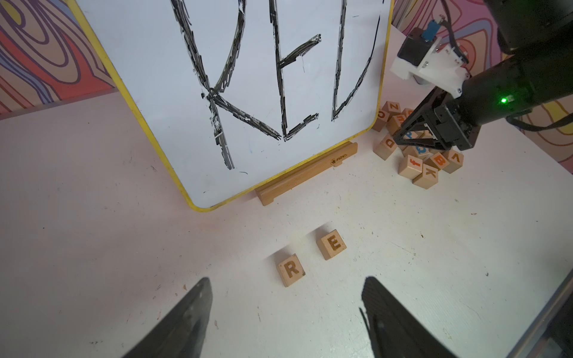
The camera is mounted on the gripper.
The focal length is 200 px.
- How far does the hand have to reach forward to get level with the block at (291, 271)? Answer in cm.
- 13.1 cm
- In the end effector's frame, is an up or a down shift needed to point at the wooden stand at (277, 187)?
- Down
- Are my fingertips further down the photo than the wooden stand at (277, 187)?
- Yes
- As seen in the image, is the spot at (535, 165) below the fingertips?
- No
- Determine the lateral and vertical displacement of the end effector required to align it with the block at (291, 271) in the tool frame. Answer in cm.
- Right: 0.5 cm, down: 14.8 cm
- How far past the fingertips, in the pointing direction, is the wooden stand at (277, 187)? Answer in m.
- 0.202 m
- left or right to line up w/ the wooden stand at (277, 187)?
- Left
